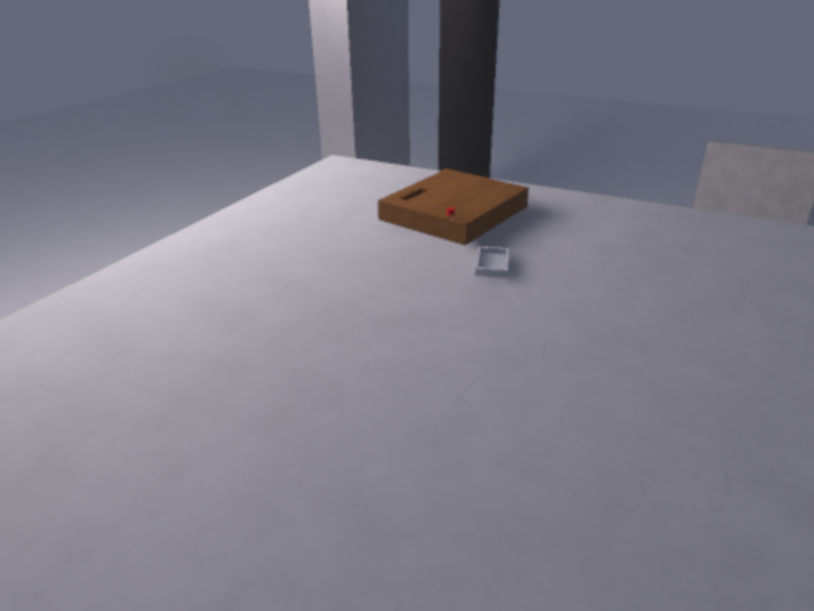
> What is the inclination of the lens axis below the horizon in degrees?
30
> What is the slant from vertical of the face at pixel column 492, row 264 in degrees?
85
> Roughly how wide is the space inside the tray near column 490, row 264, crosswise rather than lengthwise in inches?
1.4
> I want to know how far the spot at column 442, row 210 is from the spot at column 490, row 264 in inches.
5.5
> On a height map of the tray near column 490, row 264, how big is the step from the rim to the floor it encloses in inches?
0.3
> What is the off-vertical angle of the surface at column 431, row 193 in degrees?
89
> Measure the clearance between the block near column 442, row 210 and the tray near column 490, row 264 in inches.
1.2
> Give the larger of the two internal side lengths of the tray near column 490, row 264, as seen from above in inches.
2.5
